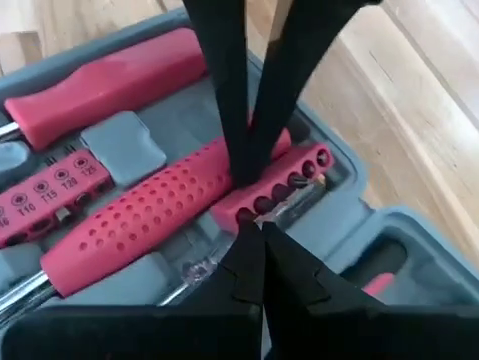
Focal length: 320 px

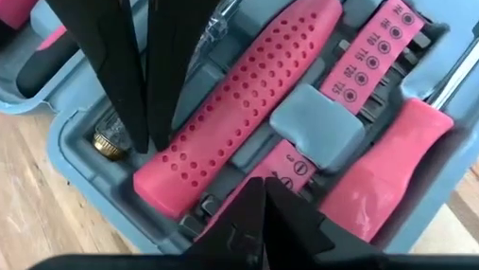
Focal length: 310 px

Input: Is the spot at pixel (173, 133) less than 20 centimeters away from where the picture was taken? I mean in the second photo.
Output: Yes.
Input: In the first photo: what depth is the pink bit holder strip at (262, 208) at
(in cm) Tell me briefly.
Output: I'd estimate 11.9 centimeters.
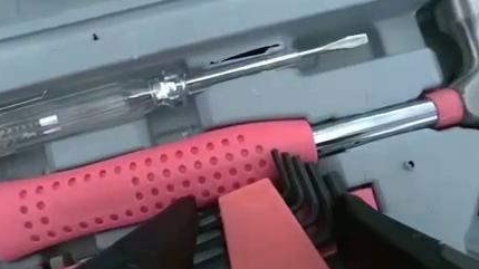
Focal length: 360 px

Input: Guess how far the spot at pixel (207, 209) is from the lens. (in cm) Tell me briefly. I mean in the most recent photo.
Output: 10.5 centimeters.
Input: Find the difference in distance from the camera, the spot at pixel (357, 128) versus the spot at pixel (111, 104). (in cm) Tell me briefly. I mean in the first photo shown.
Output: It's 5.3 centimeters farther away.
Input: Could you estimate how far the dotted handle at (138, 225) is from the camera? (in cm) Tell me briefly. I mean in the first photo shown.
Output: Depth: 10.6 centimeters.
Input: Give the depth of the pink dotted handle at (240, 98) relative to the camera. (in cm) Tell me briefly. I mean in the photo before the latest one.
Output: 10.7 centimeters.
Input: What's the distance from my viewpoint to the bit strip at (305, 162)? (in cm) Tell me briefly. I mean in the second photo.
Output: Roughly 10.5 centimeters from the viewpoint.
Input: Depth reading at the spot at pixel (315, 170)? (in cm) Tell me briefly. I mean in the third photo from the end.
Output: Close to 12.3 centimeters.
